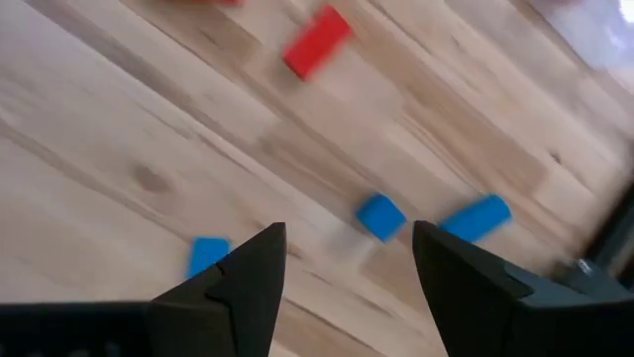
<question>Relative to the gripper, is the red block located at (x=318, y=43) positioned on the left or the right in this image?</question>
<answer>left</answer>
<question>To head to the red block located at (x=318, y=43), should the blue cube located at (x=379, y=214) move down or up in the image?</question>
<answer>up</answer>
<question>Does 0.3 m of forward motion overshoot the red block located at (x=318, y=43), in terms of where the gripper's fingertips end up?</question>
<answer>Yes</answer>
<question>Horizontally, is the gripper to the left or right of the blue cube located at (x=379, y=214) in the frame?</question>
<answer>left</answer>
